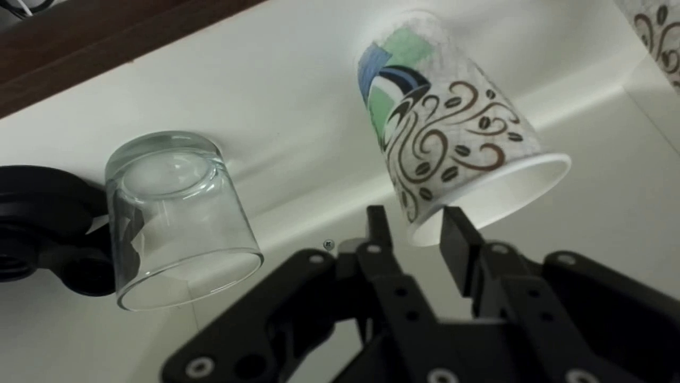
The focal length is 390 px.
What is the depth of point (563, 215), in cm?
42.2
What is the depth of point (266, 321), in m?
0.09
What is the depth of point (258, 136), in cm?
27.0
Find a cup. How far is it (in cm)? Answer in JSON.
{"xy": [468, 160], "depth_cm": 17.0}
